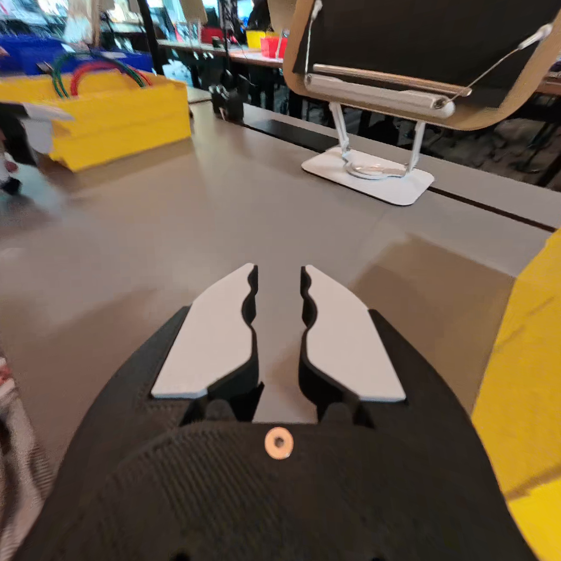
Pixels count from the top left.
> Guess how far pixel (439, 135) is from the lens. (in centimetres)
Approx. 294.0 centimetres
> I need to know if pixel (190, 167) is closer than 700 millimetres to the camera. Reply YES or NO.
YES
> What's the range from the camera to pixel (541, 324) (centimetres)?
Approx. 16.2 centimetres
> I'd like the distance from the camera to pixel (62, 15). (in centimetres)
Approx. 371.5 centimetres
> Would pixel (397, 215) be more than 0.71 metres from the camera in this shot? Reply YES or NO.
NO
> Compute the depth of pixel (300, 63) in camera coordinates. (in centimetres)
Approx. 36.5 centimetres
